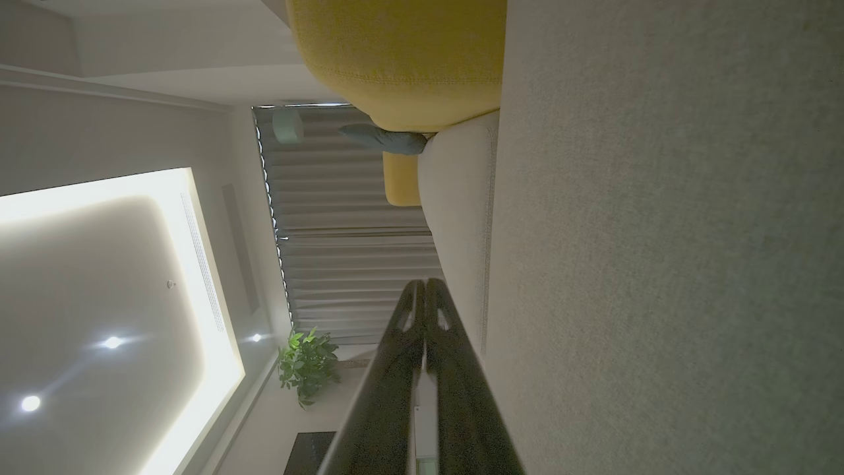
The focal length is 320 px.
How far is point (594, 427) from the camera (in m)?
0.198
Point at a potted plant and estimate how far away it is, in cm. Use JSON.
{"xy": [306, 358], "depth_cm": 351.4}
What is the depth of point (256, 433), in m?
3.128
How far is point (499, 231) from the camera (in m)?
0.381
